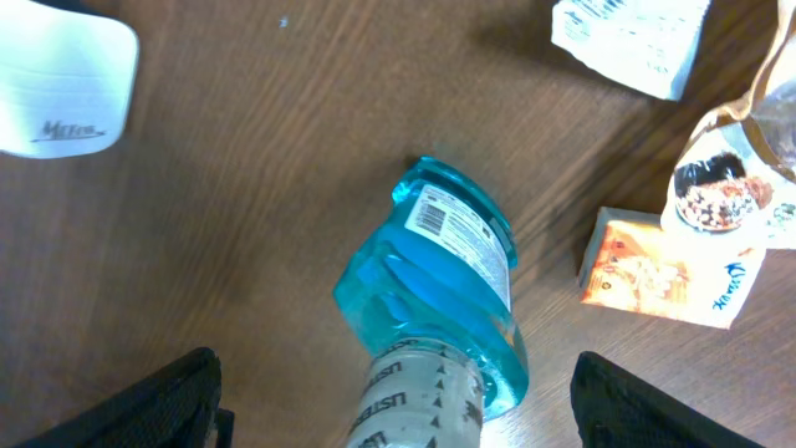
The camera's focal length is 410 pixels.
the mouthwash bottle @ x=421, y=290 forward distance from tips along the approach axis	0.032 metres.
